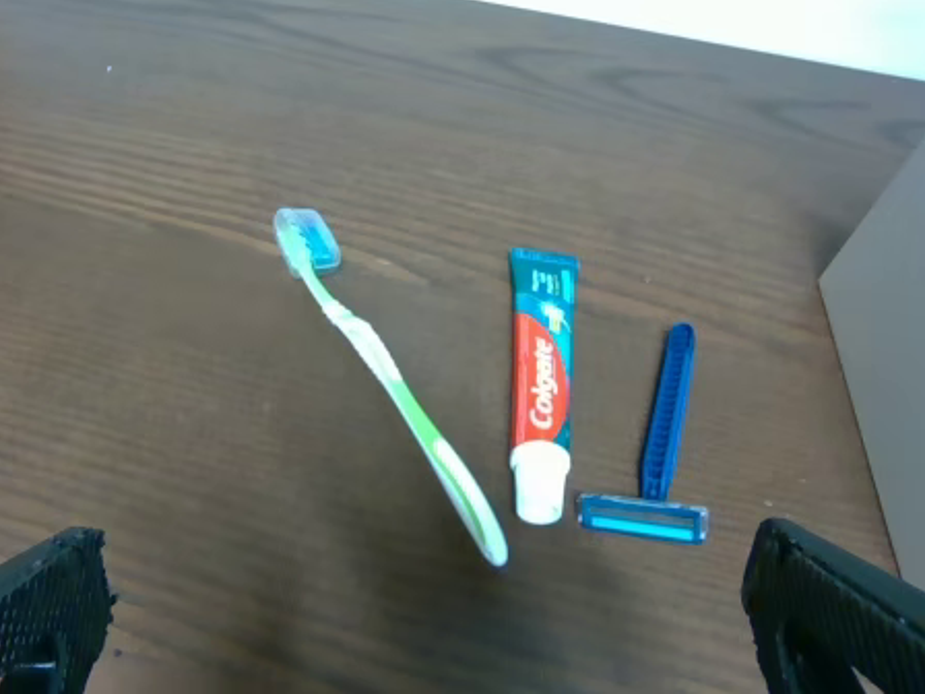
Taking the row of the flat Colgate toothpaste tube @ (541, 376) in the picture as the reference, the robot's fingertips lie below it.
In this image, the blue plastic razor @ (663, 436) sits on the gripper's right.
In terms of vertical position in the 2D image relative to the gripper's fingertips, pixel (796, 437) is further up.
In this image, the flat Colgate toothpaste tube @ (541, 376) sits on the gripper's right.
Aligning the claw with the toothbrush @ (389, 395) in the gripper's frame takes 1.0cm to the left and 7.6cm down.
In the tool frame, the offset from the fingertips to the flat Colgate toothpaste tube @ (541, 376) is 5.1cm to the right, 6.3cm down and 15.8cm forward.
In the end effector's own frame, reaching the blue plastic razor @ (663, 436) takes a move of 10.0cm to the right, 8.6cm down and 15.0cm forward.
